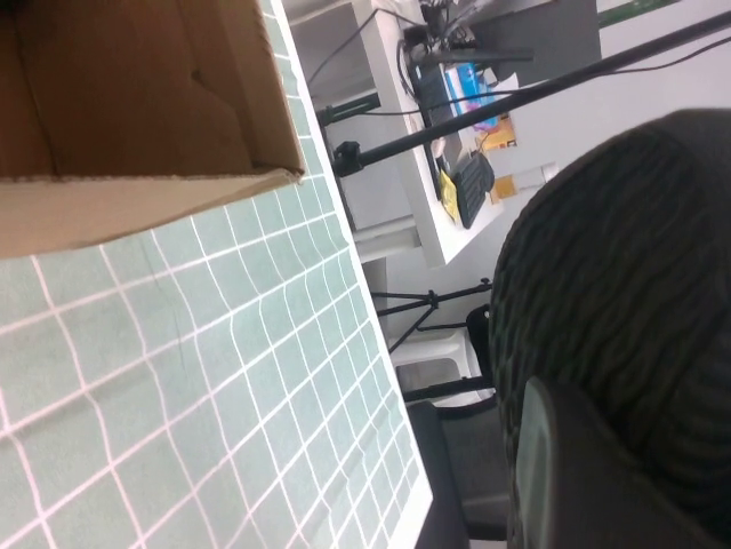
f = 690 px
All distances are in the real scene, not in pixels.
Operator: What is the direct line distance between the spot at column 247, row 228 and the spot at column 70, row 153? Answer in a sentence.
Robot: It's about 0.180 m.
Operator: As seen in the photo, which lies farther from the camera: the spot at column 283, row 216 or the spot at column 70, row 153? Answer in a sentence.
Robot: The spot at column 283, row 216 is deeper.
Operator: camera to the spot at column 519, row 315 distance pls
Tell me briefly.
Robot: 0.132 m or so.
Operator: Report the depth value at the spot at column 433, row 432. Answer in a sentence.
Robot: I'd say 1.748 m.
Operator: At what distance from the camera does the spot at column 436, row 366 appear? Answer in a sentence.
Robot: I'd say 2.184 m.
